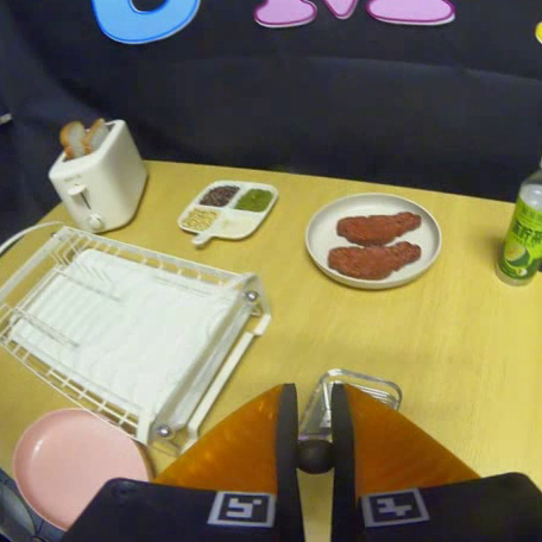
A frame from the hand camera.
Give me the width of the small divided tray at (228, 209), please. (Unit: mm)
174 millimetres

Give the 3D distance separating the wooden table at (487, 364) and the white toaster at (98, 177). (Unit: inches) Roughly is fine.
26 inches

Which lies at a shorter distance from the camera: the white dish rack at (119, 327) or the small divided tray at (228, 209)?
the white dish rack

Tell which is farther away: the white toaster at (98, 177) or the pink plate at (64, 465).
the white toaster

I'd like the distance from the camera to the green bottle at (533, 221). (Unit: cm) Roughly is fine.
42 centimetres

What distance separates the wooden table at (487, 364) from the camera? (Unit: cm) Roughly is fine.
40 centimetres

